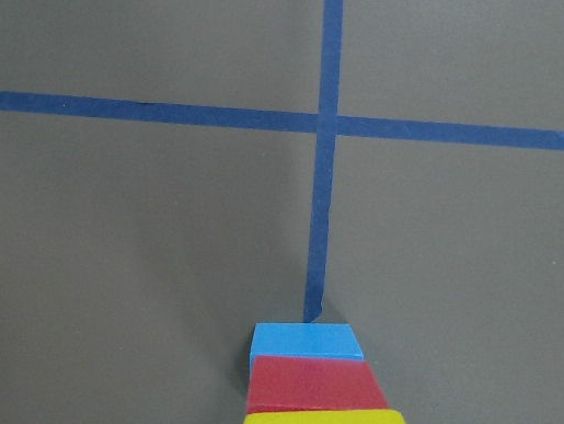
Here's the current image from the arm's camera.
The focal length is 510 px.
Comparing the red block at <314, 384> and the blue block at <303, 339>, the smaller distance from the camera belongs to the red block.
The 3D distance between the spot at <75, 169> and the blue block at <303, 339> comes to 5.7 inches.
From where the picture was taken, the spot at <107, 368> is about 10.7 inches away.
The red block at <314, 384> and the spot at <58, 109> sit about 7.4 inches from each other.
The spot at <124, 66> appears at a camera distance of 10.3 inches.
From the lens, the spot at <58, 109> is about 10.4 inches away.
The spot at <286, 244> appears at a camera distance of 10.5 inches.
